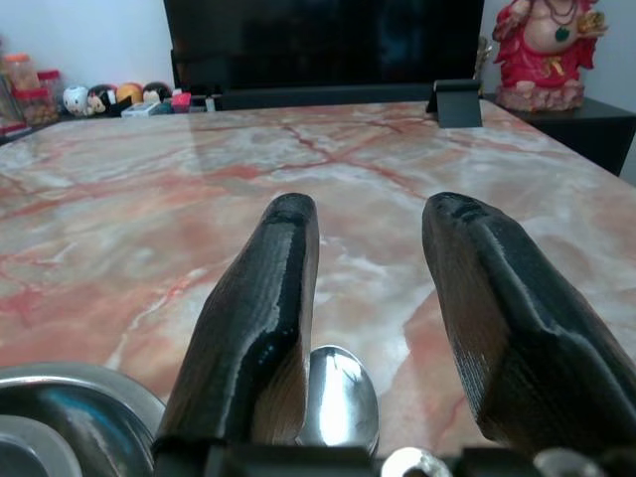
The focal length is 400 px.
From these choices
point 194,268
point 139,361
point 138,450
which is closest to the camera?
point 138,450

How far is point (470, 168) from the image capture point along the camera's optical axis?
0.458 meters

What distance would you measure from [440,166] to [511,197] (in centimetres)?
10.2

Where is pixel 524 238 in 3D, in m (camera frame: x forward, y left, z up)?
(0.070, -0.036, -0.001)

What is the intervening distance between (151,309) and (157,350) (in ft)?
0.137

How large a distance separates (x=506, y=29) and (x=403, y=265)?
1122 mm

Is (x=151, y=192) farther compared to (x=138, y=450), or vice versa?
(x=151, y=192)

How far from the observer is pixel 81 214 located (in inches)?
15.90

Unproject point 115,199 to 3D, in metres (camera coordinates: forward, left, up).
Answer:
(0.434, 0.219, 0.038)

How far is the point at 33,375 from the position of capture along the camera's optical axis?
0.172 m

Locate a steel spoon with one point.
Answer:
[338,398]

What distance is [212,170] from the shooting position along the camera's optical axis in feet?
1.629

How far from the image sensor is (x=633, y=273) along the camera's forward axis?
0.886 ft

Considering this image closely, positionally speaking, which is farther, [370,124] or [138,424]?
[370,124]

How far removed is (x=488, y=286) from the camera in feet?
0.208

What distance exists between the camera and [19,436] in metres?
0.135

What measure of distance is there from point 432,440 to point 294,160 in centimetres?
39.1

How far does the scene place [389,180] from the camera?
438 millimetres
